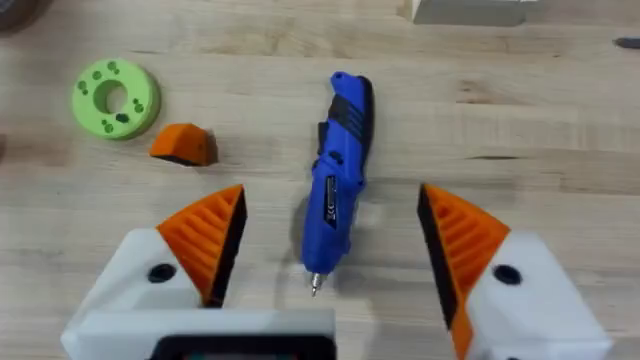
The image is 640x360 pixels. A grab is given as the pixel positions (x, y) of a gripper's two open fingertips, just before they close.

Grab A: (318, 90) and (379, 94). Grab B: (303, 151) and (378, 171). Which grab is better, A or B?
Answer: B

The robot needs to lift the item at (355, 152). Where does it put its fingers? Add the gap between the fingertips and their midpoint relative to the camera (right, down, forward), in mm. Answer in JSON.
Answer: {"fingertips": [[303, 168], [376, 179]], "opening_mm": 77, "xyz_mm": [16, -1, 382]}

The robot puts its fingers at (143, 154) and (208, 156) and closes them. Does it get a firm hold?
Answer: Yes

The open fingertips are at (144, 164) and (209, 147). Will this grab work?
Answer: Yes

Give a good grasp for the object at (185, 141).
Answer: [[173, 172], [180, 114]]

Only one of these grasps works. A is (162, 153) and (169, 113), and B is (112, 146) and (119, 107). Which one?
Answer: B

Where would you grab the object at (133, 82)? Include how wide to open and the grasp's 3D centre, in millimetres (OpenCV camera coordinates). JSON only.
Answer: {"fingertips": [[98, 145], [119, 105]], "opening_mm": 50, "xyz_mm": [-238, -54, 404]}

